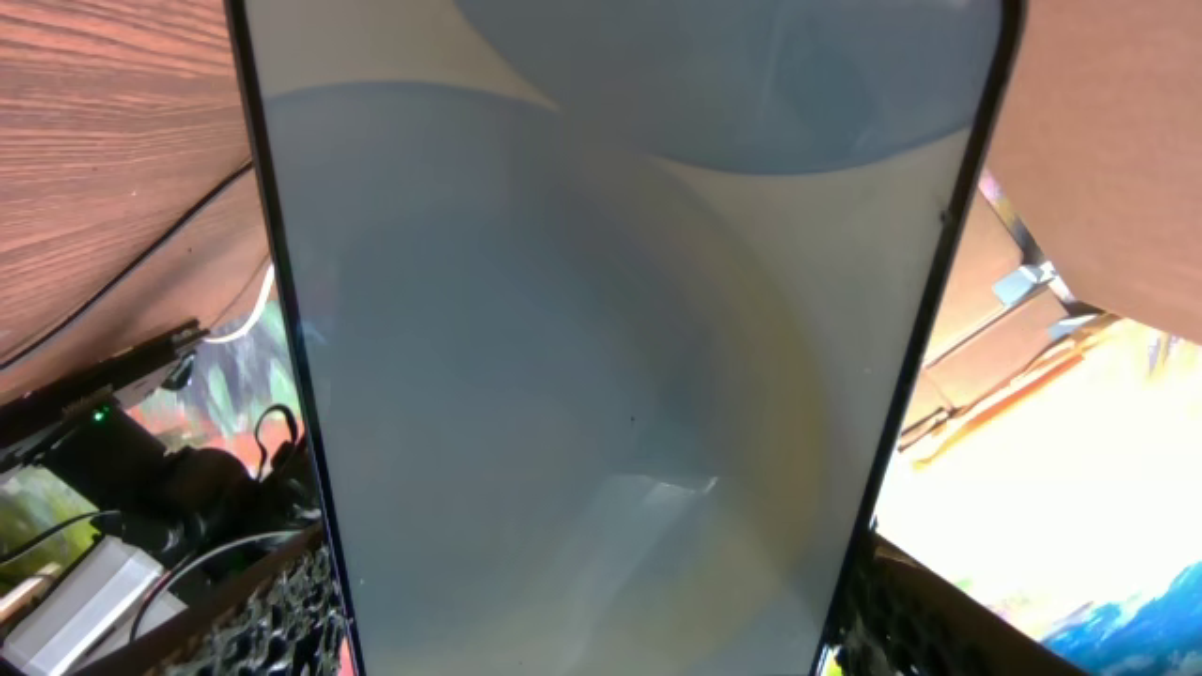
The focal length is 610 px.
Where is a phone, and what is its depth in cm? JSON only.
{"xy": [615, 198], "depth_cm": 6.6}
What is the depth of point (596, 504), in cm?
8.1
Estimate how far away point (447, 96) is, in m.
0.06
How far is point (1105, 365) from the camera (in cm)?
96.6
